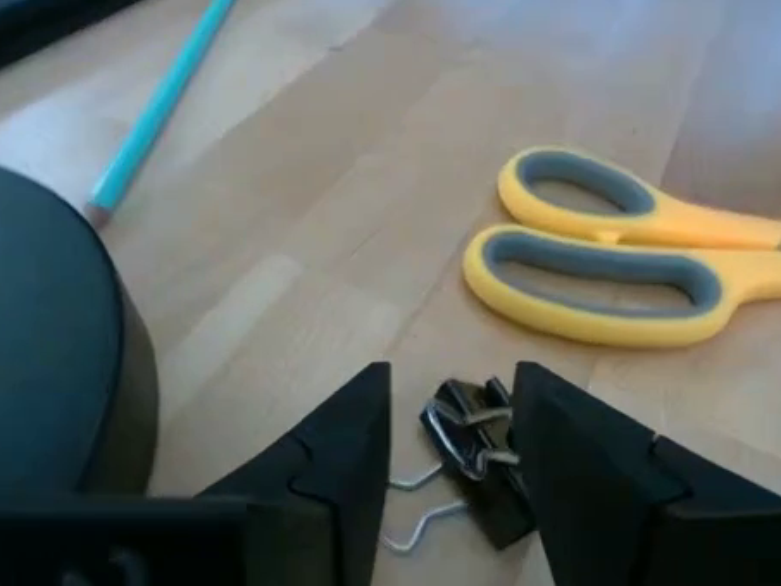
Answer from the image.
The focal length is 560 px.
Operator: sideways move needed to align with the scissors @ x=731, y=257? No need to be exact. Say it as you would aloud.
Robot: Right: nine centimetres.
Operator: Forward gap along the tool axis between gripper tips and the blue pen @ x=111, y=188? No need to be exact. Say it as you would aloud.
Robot: Seven centimetres.
Operator: Using the camera on the wrist, should the hand be nudged up or down to point right at the small black binder clip @ x=466, y=411?
Robot: Down.
Operator: left or right of the gripper, the blue pen @ x=111, y=188?
Robot: Left.
